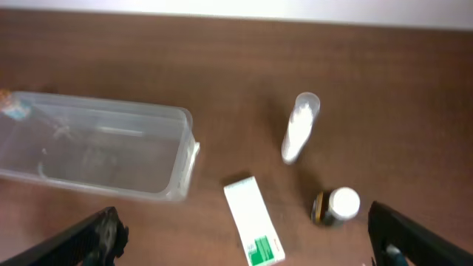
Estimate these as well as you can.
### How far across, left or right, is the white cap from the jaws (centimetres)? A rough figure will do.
right 12

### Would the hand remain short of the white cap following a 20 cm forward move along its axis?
No

